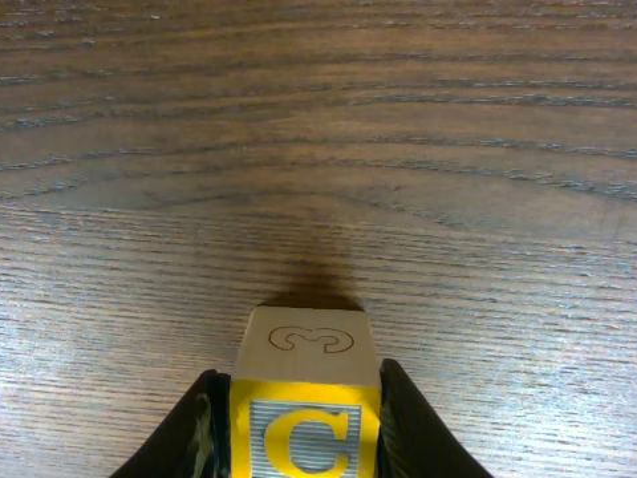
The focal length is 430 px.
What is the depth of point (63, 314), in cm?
11.6
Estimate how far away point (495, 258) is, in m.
0.102
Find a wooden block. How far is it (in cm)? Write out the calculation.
Pixel: (305, 387)
Edges: (231, 392), (380, 392)
Span in the image = 380 - 231 = 149 px
Physical span ≈ 2.8 cm
Distance = focal length × physical span / span in the image = 430 × 2.8 / 149 = 8.1 cm
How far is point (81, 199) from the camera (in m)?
0.106
